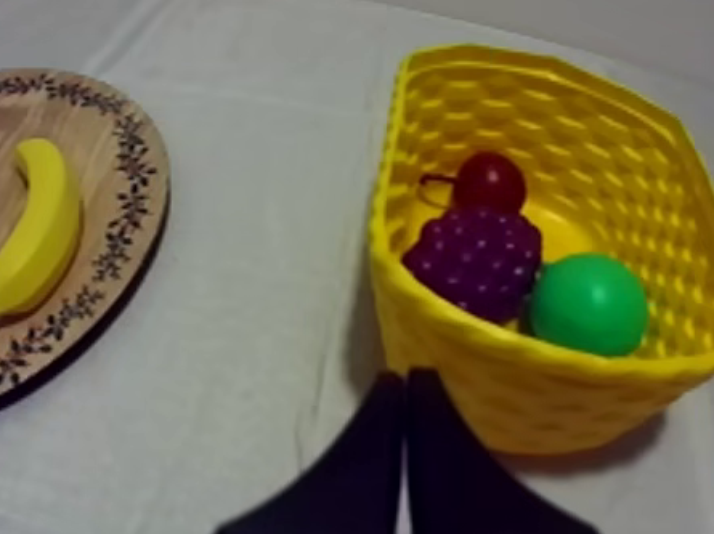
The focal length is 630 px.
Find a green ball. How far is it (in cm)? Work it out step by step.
Pixel: (589, 303)
Endpoints: (534, 288), (648, 316)
Size in pixels = √((648 − 534)² + (316 − 288)²) = 117 px
Physical size ≈ 6.2 cm
Distance from the camera = focal length × physical size / size in pixels = 630 × 6.2 / 117 = 33.4 cm
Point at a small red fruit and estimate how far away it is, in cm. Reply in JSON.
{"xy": [488, 180], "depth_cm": 37.2}
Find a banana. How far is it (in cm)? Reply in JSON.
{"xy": [26, 236], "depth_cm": 26.8}
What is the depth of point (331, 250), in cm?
35.8
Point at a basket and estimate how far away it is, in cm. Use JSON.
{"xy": [581, 384], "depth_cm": 22.1}
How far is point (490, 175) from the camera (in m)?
0.373
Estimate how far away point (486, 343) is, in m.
0.209
